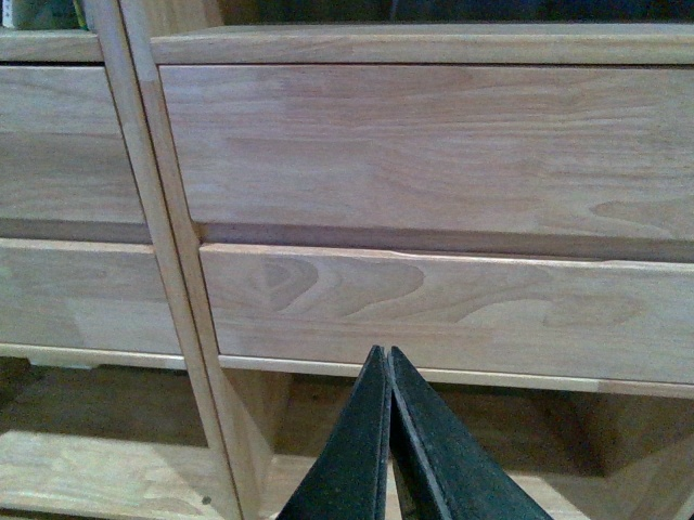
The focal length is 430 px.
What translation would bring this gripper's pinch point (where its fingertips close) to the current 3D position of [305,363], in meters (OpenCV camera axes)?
(-0.052, 0.082, 0.359)

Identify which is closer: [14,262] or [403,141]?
[403,141]

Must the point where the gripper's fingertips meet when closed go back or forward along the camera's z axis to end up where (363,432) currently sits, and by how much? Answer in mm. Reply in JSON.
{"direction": "back", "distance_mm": 30}

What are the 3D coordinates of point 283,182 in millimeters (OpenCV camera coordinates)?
(-52, -67, 354)

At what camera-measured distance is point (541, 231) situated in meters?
0.353

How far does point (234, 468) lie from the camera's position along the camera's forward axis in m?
0.565

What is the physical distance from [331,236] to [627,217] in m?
0.240

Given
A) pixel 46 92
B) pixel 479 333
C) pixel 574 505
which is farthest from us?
pixel 574 505

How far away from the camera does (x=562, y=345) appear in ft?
1.341

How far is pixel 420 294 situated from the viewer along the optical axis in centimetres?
39.8

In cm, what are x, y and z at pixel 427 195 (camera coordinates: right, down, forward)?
(6.5, -5.6, 34.6)

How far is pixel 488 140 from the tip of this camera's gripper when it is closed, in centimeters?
26.3

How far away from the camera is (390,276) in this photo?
0.392 meters

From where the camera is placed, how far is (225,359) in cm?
47.0

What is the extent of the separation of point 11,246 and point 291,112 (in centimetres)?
31.6

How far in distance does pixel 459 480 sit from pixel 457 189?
0.991 feet

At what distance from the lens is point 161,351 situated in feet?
1.546

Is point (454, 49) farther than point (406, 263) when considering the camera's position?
No

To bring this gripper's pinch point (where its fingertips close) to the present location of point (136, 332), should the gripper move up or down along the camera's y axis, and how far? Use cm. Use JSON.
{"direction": "down", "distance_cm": 5.0}

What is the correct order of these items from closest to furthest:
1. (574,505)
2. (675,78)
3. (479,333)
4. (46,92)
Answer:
(675,78), (46,92), (479,333), (574,505)

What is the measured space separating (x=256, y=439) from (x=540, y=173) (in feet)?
1.722

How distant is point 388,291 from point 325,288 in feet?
0.193

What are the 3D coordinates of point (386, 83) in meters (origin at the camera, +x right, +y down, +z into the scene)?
(0.028, -0.128, 0.303)

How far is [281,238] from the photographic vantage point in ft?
1.288

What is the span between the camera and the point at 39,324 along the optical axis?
0.470 m

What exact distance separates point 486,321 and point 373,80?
0.238m

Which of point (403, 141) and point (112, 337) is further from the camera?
point (112, 337)
